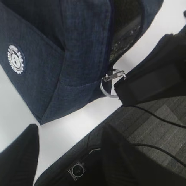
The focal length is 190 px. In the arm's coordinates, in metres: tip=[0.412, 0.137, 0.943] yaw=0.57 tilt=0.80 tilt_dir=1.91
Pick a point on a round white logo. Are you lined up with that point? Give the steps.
Round white logo: pixel (15, 58)
Going straight down, the gripper lands at: (39, 155)
Error right in the picture ≈ -0.047 m
Error up in the picture ≈ 0.105 m
Picture right, in the arm's axes = (cos(yaw), sin(yaw)) = (cos(0.57), sin(0.57)) = (0.842, 0.540)
Picture up, in the arm's axes = (-sin(yaw), cos(yaw)) = (-0.540, 0.842)
Move = error right · picture right + error up · picture up = -0.047 · (0.842, 0.540) + 0.105 · (-0.540, 0.842) = (-0.096, 0.063) m
New position = tip + move = (0.412, 0.137) + (-0.096, 0.063) = (0.316, 0.200) m
Distance to move = √((-0.096)² + 0.063²) = 0.115 m
Lined up (within 0.02 m)? 0.115 ≥ 0.02, so no
